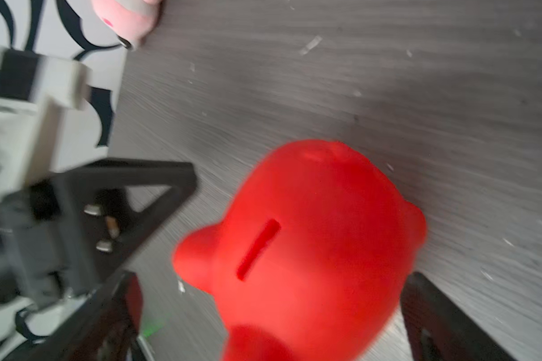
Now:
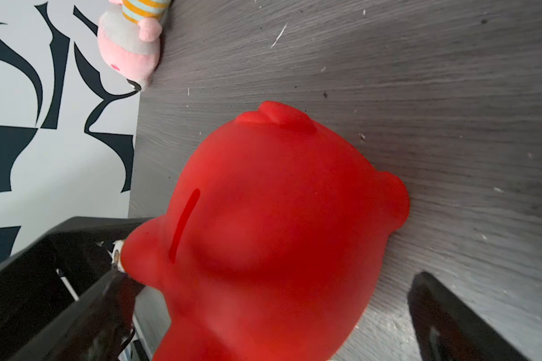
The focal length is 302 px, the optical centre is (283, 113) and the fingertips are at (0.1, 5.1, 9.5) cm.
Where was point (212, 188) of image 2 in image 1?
[289, 222]
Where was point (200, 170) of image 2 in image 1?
[271, 199]
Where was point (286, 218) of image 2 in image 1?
[353, 255]
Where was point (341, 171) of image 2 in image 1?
[391, 212]
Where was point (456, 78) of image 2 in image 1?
[489, 142]
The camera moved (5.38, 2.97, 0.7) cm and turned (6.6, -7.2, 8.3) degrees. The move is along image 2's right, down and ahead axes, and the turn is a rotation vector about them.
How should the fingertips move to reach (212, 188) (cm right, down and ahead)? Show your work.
Match in image 1: (289, 222)
Lens distortion: small
With the camera's turn undone = (289, 222) rotated by (-6.6, 7.2, -8.3) degrees = (348, 260)
Parallax in x = 348 - 212 = 136 px
Pixels from centre = 348 - 283 = 65 px
Depth = (focal length * move right - pixels from centre * move ahead) / parallax = (302 * 5.38 - 65 * 0.7) / 136 = (1624.76 - 45.5) / 136 = 1579.26 / 136 = 11.6 cm
Right of the camera ~ -2.7 cm
Down from the camera ~ 2.7 cm
From the fingertips = (right, down, depth) - fingertips = (-2.7, 2.7, 11.6) - (0.1, 5.1, 9.5) = (-2.8, -2.4, 2.1) cm
Between the fingers? no
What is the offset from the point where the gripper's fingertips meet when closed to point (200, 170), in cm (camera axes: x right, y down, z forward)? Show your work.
Match in image 1: (271, 199)
Lens distortion: small
With the camera's turn undone = (271, 199) rotated by (-6.6, 7.2, -8.3) degrees = (325, 237)
Parallax in x = 325 - 200 = 125 px
Pixels from centre = 325 - 283 = 42 px
Depth = (focal length * move right - pixels from centre * move ahead) / parallax = (302 * 5.38 - 42 * 0.7) / 125 = (1624.76 - 29.4) / 125 = 1595.36 / 125 = 12.8 cm
Right of the camera ~ -3.5 cm
Down from the camera ~ 2.2 cm
From the fingertips = (right, down, depth) - fingertips = (-3.5, 2.2, 12.8) - (0.1, 5.1, 9.5) = (-3.6, -2.9, 3.3) cm
Between the fingers? no
